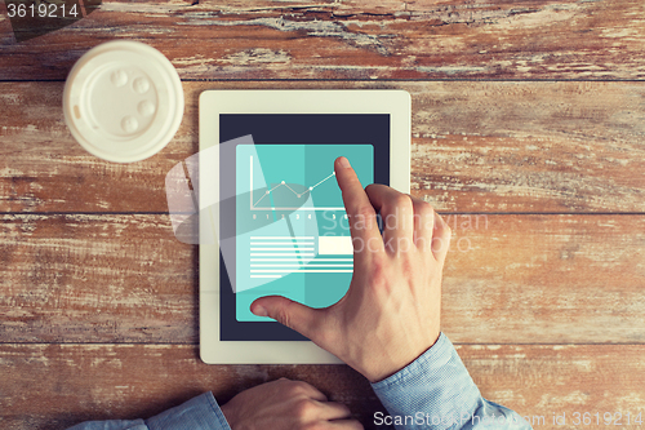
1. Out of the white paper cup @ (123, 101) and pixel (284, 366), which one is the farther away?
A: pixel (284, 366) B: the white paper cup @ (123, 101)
A: pixel (284, 366)
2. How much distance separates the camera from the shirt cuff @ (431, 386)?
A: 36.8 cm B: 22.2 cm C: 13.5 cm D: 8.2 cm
A: 36.8 cm
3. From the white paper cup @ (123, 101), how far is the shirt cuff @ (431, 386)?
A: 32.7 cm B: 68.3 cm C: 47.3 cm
A: 32.7 cm
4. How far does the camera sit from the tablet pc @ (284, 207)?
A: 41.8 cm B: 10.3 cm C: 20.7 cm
A: 41.8 cm
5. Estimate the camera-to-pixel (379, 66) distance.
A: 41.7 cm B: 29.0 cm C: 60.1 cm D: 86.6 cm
A: 41.7 cm
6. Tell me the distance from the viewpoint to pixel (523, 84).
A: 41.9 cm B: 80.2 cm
A: 41.9 cm
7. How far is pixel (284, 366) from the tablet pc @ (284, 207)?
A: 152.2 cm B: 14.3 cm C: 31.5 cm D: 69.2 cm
B: 14.3 cm
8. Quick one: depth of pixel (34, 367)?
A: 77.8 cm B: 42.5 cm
B: 42.5 cm
